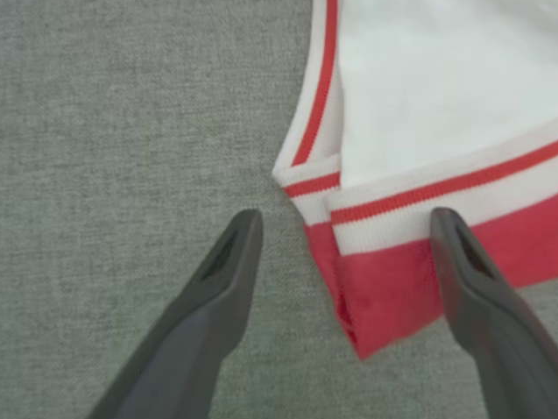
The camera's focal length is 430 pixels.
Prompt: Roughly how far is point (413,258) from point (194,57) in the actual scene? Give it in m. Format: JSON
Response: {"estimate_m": 0.089}

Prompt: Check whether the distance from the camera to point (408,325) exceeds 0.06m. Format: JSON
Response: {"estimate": true}

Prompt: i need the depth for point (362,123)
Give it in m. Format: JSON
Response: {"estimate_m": 0.119}

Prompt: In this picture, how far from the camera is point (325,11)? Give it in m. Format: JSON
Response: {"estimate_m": 0.130}

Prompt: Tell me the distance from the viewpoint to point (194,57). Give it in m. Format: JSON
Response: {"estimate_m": 0.134}

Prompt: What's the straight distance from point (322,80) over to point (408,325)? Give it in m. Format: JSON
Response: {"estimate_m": 0.075}

